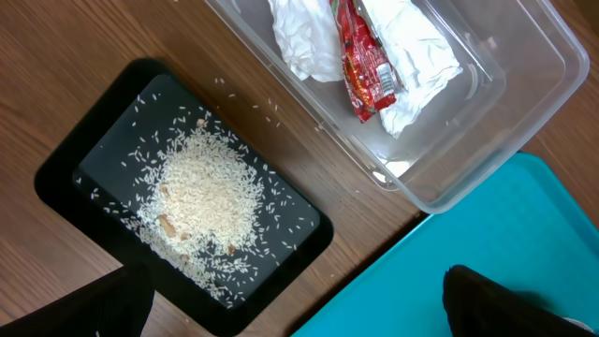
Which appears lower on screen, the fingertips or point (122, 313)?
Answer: point (122, 313)
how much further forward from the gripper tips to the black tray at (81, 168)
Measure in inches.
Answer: 9
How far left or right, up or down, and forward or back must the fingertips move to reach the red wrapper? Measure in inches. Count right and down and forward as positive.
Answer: (3, -1, 10)
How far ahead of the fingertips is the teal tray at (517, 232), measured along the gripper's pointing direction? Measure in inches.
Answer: 9
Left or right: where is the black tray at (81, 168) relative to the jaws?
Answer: left
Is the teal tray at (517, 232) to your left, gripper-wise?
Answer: no
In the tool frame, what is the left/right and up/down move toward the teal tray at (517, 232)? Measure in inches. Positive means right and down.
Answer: (11, 7)
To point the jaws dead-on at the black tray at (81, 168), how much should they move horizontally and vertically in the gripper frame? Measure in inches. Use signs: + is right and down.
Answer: (-10, 3)
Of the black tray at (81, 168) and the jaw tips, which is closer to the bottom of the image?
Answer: the jaw tips
